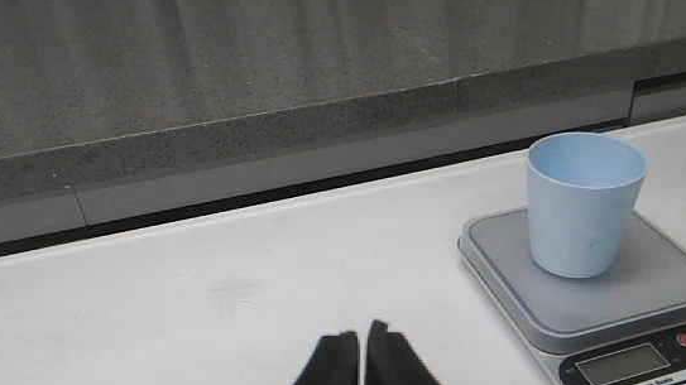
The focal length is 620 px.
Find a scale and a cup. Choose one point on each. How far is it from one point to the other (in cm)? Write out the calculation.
Scale: at (637, 340), depth ≈ 40.8 cm
Cup: at (586, 176), depth ≈ 44.1 cm
Gap across the image ≈ 11.2 cm
Depth gap = 44.1 - 40.8 = 3.3 cm
Distance = sqrt(gap across the image^2 + depth gap^2) = sqrt(11.2^2 + 3.3^2) = 11.7 cm
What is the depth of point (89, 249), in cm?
57.4
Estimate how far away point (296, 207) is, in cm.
61.1
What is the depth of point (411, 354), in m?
0.108
